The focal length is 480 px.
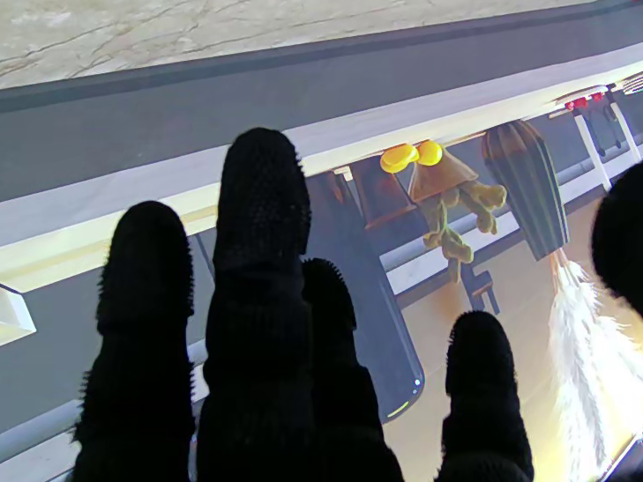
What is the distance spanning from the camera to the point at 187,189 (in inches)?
16.93

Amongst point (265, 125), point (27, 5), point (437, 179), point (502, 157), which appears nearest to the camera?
point (27, 5)

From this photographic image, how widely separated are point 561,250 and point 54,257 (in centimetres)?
61.3

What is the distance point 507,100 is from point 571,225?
203 mm

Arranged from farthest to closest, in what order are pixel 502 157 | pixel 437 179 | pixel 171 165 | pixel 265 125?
pixel 502 157 > pixel 437 179 > pixel 265 125 > pixel 171 165

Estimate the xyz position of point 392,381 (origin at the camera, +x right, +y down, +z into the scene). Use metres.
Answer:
(0.072, 0.143, 0.492)

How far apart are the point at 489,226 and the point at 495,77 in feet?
0.70

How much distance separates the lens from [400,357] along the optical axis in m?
0.50

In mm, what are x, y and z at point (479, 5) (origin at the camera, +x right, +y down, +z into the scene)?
(191, -285, 575)

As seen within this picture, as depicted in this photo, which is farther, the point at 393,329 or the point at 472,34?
the point at 472,34

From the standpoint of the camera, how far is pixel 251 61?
475mm

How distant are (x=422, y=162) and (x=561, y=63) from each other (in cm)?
35.4

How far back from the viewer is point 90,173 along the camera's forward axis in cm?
39.8

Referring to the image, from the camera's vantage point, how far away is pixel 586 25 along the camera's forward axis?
2.550ft

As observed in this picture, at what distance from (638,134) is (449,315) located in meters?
0.55

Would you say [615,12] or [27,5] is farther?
[615,12]

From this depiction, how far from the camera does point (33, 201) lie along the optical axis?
376 millimetres

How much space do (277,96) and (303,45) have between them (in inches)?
2.65

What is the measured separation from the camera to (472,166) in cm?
60.1

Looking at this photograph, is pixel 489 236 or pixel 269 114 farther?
pixel 489 236

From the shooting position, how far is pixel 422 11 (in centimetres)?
52.0

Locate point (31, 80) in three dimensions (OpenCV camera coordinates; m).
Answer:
(-0.224, -0.124, 0.375)

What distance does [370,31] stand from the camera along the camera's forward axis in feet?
1.75
